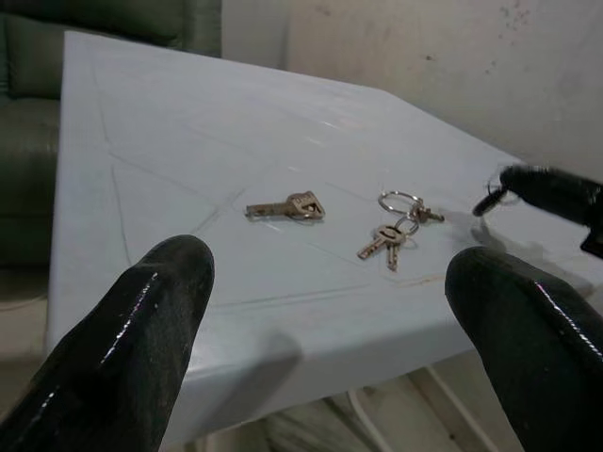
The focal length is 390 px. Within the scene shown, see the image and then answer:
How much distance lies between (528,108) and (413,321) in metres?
0.888

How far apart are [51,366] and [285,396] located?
0.139 m

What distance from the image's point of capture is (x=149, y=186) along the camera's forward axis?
0.265m

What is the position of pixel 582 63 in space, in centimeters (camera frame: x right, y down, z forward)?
(60.3, -35.1, 82.6)

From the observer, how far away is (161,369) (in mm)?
71

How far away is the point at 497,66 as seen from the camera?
3.093 ft

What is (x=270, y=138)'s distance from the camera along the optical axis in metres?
0.439

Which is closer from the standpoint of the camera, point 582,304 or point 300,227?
point 582,304

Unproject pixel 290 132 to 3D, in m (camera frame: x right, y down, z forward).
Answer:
(-0.020, -0.117, 0.484)

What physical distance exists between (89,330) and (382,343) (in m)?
0.166

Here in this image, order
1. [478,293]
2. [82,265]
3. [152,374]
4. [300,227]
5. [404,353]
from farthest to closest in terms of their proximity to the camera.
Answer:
[300,227]
[404,353]
[82,265]
[478,293]
[152,374]

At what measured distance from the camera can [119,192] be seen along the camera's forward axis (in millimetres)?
248

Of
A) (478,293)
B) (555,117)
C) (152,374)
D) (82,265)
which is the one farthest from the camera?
(555,117)

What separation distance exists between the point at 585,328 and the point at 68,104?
0.440m

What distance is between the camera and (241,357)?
0.523 ft

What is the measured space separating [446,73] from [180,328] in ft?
3.786

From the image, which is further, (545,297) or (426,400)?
(426,400)

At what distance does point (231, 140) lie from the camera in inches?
15.64

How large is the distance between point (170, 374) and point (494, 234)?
336mm

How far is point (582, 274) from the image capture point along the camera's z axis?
31.8cm

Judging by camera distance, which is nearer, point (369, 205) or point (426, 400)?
point (369, 205)

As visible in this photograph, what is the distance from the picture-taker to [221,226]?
0.801 feet

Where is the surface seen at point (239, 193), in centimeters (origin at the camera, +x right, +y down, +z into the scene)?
(-5.1, -2.4, 29.1)
